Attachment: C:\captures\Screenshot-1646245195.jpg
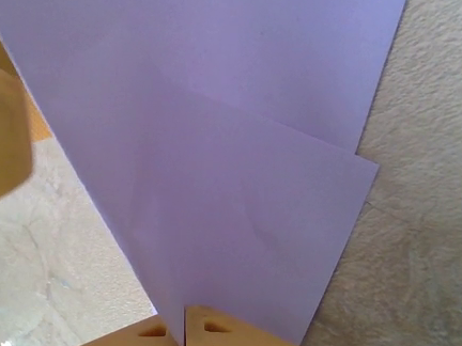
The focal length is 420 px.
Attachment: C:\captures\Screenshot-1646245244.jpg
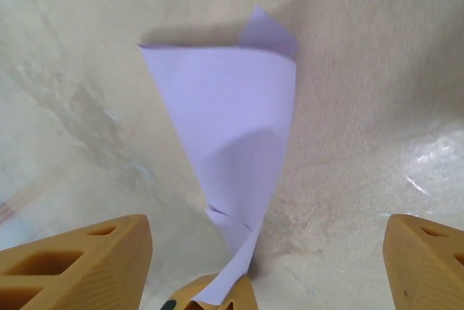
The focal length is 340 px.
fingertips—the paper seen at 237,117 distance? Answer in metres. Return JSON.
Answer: {"value_m": 0.063}
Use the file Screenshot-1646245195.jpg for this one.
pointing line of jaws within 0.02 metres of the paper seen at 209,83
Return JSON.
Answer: {"value": false}
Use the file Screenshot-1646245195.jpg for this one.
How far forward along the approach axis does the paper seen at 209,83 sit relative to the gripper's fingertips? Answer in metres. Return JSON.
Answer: {"value_m": 0.029}
